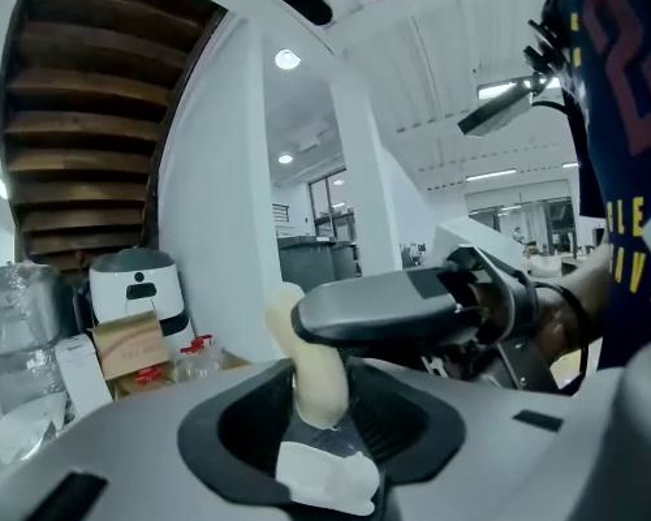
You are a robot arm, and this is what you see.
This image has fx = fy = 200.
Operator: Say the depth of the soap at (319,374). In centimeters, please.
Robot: 8.3
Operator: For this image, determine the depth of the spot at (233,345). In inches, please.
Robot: 34.5
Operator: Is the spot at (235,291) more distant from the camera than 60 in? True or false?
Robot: False.
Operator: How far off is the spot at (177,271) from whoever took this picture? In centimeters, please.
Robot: 132.2
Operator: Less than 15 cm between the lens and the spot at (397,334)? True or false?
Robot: True.
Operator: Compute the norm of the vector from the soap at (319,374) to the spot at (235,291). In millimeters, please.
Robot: 823
